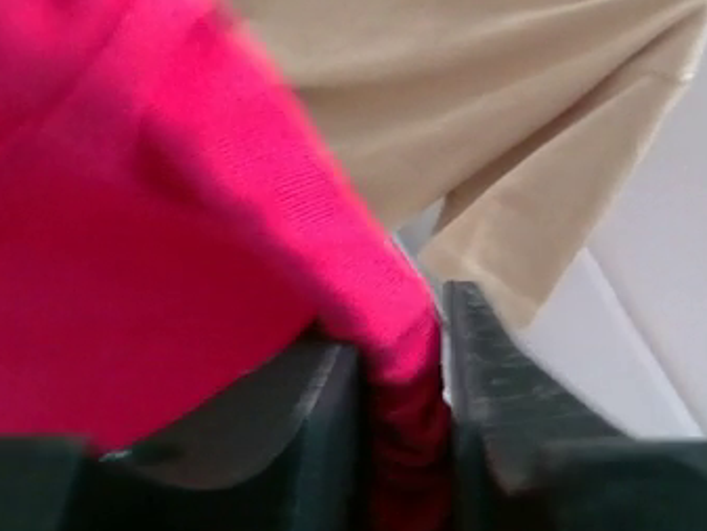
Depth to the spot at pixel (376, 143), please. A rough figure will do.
Looks like 0.61 meters.
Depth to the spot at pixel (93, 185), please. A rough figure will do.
Looks like 0.15 meters.
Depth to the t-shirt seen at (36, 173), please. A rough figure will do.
Looks like 0.15 meters.
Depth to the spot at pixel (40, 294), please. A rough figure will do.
Looks like 0.16 meters.
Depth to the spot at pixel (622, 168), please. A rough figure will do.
Looks like 0.49 meters.
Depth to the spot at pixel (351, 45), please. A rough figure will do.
Looks like 0.63 meters.
